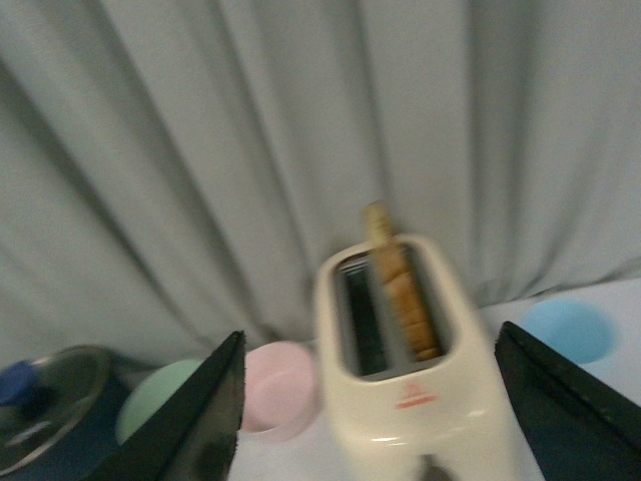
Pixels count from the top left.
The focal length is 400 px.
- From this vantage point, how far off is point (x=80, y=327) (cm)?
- 51.1 centimetres
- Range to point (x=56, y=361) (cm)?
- 50.8 centimetres
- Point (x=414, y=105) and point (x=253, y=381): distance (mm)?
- 342 millimetres
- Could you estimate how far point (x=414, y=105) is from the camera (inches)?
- 12.5 inches
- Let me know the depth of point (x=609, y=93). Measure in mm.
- 298 millimetres
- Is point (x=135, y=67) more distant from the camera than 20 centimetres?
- yes
